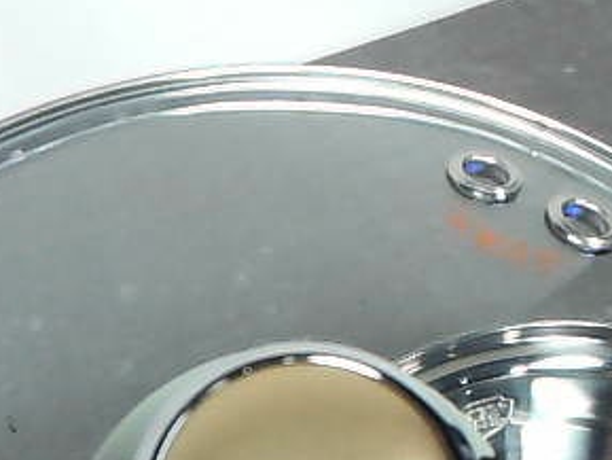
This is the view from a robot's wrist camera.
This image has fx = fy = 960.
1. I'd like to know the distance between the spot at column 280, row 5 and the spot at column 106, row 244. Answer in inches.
around 24.7 inches
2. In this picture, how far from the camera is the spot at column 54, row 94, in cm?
around 76.4 centimeters
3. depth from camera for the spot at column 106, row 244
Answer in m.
around 0.193 meters
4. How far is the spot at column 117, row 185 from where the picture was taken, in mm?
around 196 millimeters
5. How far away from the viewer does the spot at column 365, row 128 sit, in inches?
around 7.9 inches
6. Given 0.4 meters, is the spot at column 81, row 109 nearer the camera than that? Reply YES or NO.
YES
